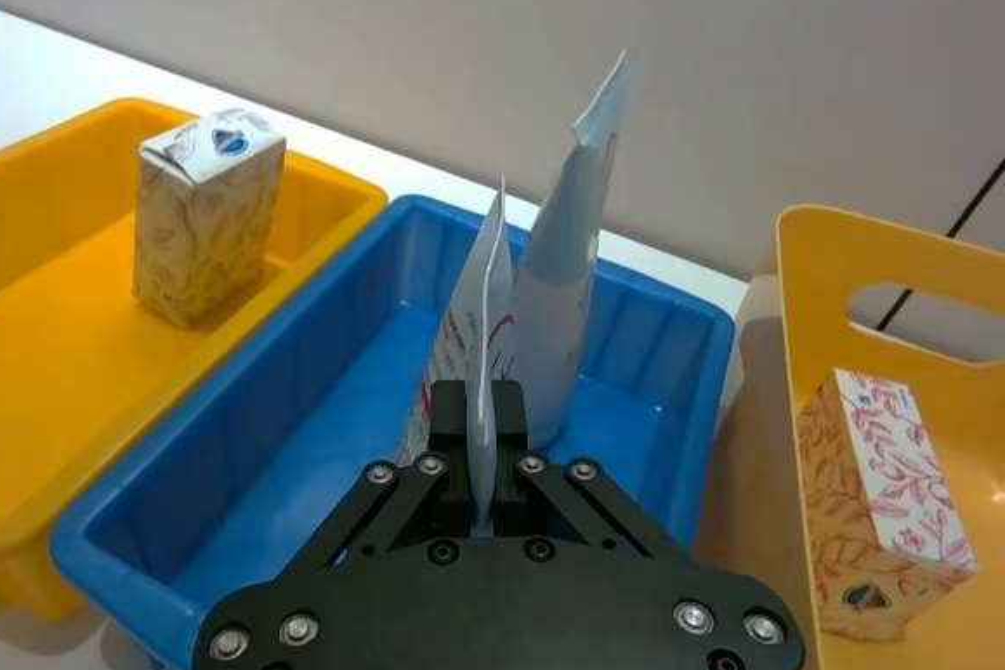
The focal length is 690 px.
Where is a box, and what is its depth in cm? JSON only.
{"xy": [212, 169], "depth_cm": 27.7}
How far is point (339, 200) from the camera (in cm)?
34.7
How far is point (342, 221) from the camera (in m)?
0.32
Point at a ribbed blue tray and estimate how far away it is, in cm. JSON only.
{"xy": [212, 502], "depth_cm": 25.1}
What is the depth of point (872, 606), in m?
0.27
